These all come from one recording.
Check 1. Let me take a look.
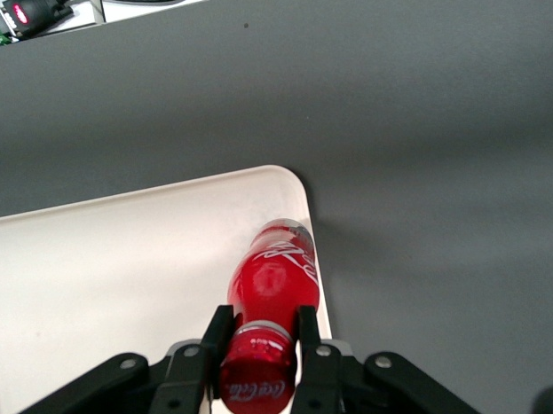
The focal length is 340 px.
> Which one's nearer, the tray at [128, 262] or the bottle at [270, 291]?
Pretty sure it's the bottle.
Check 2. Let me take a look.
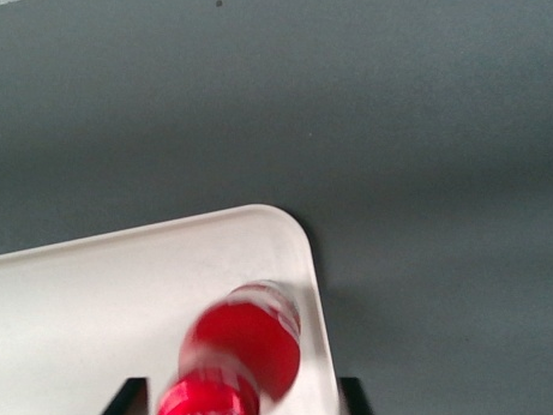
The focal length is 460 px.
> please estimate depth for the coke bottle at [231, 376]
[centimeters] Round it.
The coke bottle at [231, 376] sits about 14 centimeters away.
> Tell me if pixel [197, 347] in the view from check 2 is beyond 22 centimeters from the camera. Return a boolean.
false
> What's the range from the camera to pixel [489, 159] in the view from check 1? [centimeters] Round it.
Looks like 32 centimeters.
